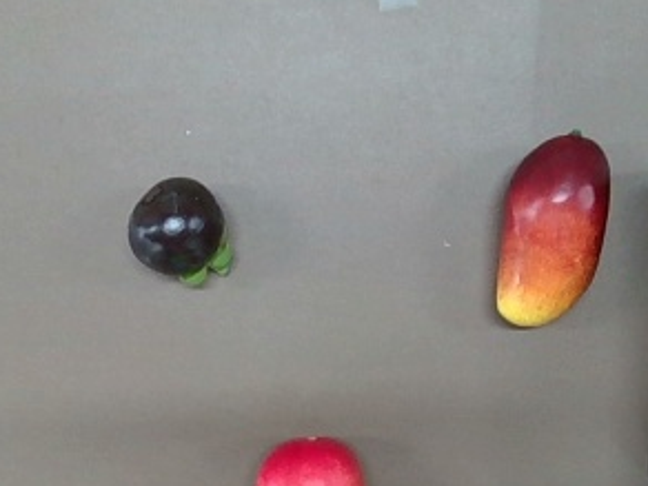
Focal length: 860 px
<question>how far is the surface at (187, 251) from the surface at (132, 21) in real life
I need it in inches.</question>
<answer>6.3 inches</answer>
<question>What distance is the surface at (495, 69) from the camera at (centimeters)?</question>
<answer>58.3 centimeters</answer>
